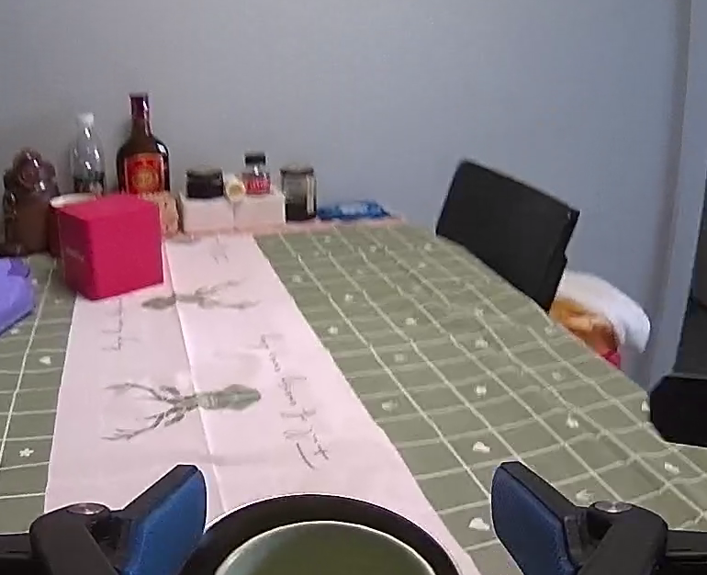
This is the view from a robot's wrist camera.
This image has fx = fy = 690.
Question: Distance of the spot at pixel (143, 48) from the lens?
Options: 116.6 centimeters | 193.1 centimeters
Answer: 116.6 centimeters

Question: Tell me how far it is between the spot at pixel (310, 265) and the spot at pixel (142, 275).
Options: 3.8 centimeters | 25.7 centimeters | 7.2 centimeters | 13.6 centimeters
Answer: 25.7 centimeters

Question: need distance the spot at pixel (158, 379) to the spot at pixel (401, 28)
Options: 60.2 centimeters | 91.8 centimeters | 213.8 centimeters | 140.1 centimeters
Answer: 91.8 centimeters

Question: what is distance of the spot at pixel (460, 395) to the camera
Options: 146.3 centimeters | 66.8 centimeters
Answer: 66.8 centimeters

Question: Estimate how far from the lens the spot at pixel (310, 265) is.
Options: 296.4 centimeters | 104.4 centimeters | 175.9 centimeters | 499.5 centimeters
Answer: 104.4 centimeters

